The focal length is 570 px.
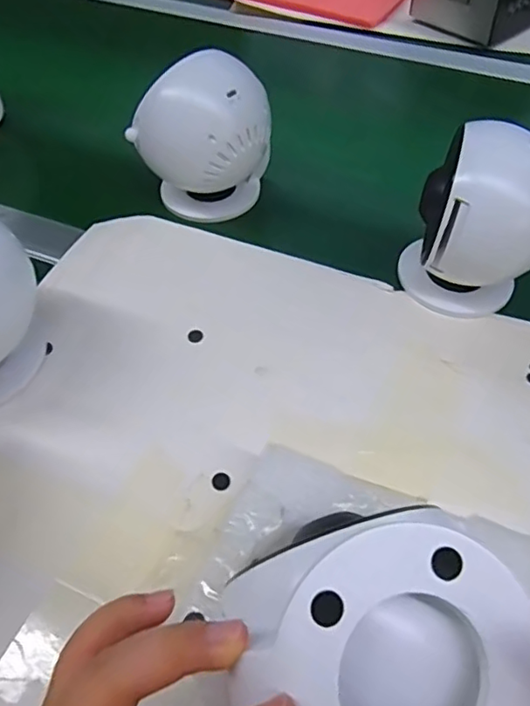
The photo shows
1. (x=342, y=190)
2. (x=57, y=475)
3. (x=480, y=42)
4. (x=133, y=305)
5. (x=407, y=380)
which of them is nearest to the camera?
(x=57, y=475)

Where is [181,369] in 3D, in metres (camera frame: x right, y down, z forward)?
(-0.056, 0.010, 0.387)

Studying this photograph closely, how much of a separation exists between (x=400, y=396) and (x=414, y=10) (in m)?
0.584

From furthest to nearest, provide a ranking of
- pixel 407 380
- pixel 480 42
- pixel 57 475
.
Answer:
pixel 480 42 > pixel 407 380 > pixel 57 475

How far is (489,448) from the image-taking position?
0.346m

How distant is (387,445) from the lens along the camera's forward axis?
35.0 cm

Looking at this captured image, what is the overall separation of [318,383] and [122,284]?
164 mm

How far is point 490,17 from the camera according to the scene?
2.092 ft

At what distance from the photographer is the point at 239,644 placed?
0.178 m

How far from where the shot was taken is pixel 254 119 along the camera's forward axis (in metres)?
0.419

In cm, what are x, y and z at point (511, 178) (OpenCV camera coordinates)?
(15.5, -11.0, 34.6)

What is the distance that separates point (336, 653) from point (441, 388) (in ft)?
0.740

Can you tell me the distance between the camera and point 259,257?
423 mm

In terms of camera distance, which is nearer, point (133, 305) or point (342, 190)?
point (133, 305)

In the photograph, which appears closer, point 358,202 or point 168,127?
point 168,127

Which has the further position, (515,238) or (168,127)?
(168,127)

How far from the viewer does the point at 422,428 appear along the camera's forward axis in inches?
13.99

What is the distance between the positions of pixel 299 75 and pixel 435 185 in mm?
854

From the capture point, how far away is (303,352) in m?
0.389

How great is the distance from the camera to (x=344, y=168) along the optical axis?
114.7cm

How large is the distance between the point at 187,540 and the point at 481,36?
666mm

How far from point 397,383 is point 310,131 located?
2.937 feet

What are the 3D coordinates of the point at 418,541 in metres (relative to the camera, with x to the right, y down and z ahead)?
(0.049, 0.059, 0.184)
